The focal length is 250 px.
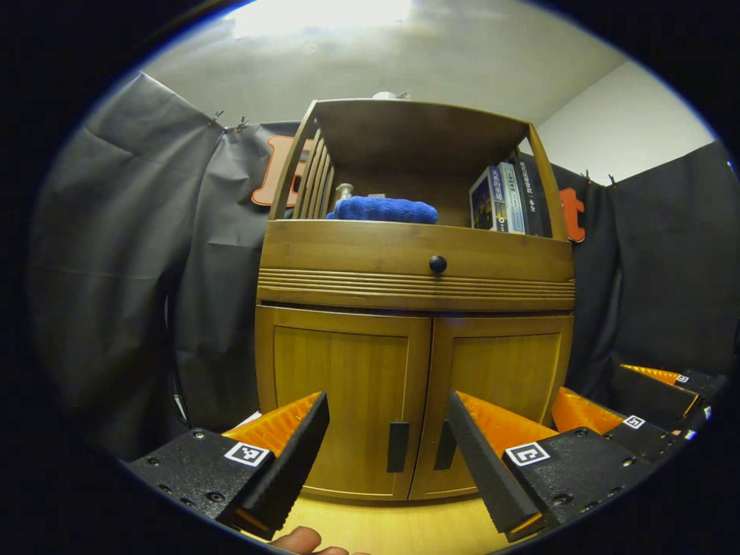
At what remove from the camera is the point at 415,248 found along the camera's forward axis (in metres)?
0.346

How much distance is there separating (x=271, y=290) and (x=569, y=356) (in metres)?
0.515

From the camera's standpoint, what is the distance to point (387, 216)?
1.287 ft

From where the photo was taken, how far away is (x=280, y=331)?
0.351m

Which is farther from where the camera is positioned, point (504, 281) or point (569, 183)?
point (569, 183)

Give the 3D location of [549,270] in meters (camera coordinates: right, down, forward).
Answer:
(0.288, -0.013, 0.323)

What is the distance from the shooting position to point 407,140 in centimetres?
60.4

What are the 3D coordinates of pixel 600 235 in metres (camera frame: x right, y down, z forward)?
(0.836, -0.181, 0.595)

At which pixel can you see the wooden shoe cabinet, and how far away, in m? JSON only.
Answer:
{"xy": [413, 269], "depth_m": 0.342}

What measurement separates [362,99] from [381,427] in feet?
2.553

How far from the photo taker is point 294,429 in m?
0.098

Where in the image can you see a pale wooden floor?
(391, 529)

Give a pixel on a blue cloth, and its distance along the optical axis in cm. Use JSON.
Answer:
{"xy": [383, 209], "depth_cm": 39.7}

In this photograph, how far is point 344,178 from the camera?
2.554 feet

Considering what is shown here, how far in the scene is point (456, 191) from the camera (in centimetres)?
73.8

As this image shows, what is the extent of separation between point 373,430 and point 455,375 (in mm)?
167

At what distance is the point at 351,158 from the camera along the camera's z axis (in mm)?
727

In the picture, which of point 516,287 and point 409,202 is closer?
point 516,287

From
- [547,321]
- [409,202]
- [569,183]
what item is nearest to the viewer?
[547,321]

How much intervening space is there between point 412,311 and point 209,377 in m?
0.671
